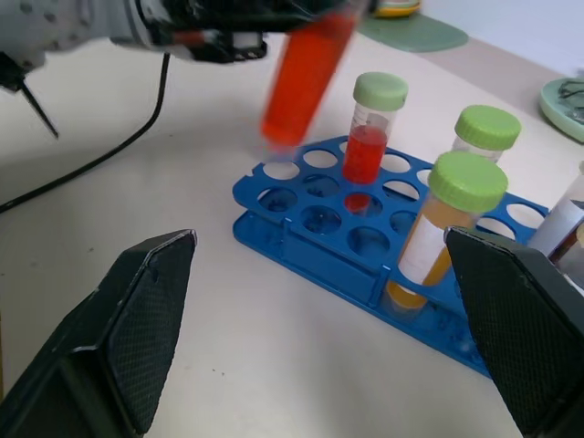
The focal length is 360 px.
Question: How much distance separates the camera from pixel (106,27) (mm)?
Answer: 238

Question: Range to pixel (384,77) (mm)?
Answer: 240

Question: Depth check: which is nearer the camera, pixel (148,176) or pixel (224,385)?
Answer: pixel (224,385)

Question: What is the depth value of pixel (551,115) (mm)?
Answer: 432

